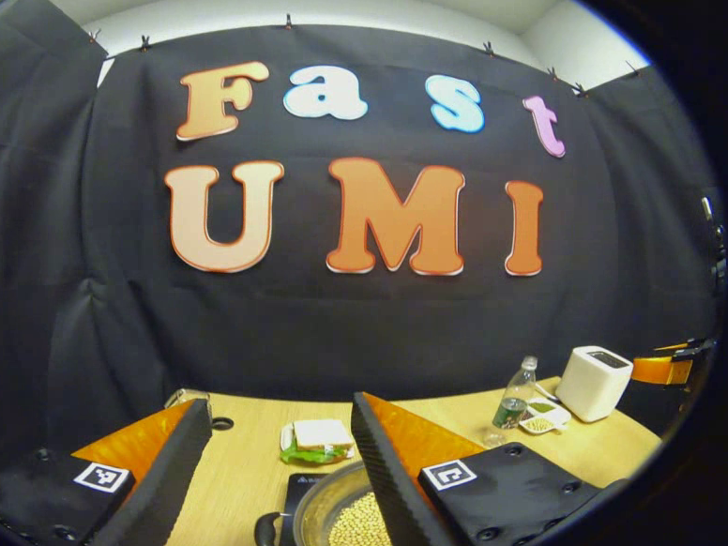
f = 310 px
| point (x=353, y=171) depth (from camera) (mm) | 737 |
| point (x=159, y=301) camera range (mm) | 687 |
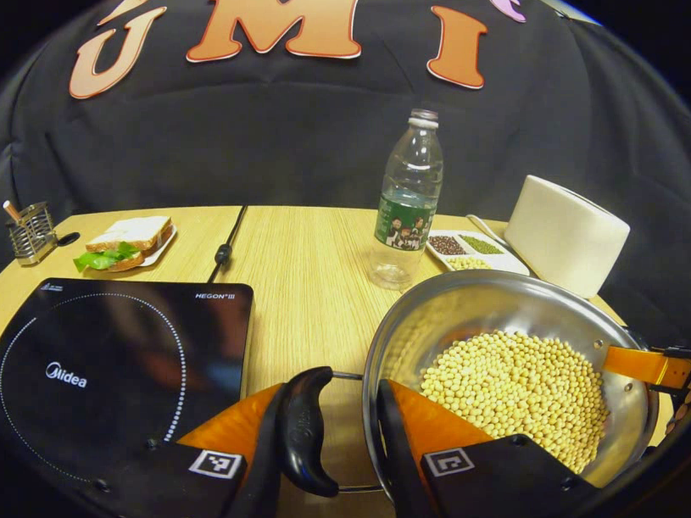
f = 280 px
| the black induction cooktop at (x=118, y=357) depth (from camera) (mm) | 128 |
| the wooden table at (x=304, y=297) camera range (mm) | 285 |
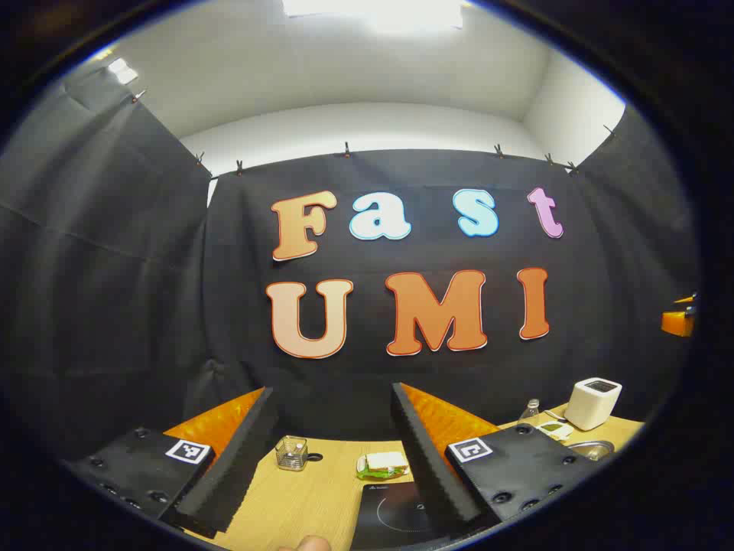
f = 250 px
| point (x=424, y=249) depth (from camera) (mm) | 894 |
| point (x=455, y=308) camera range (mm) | 816 |
